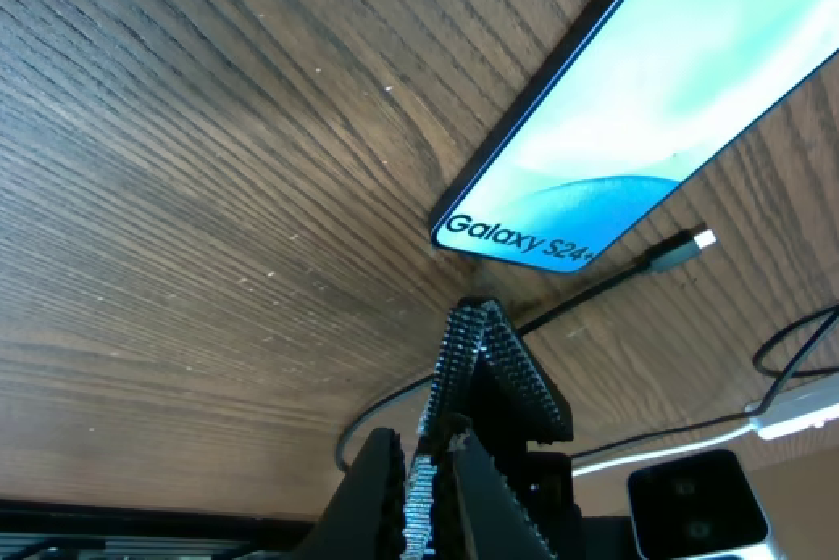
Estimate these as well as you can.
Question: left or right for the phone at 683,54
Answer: The phone at 683,54? right.

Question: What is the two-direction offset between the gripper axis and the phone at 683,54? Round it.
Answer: It's 0.07 meters right and 0.06 meters up.

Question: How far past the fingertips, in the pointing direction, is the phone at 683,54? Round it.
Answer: 0.08 meters or so.

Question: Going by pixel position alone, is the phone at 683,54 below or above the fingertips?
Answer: The phone at 683,54 appears above the fingertips in the camera image.

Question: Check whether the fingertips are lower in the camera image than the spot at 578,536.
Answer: No.

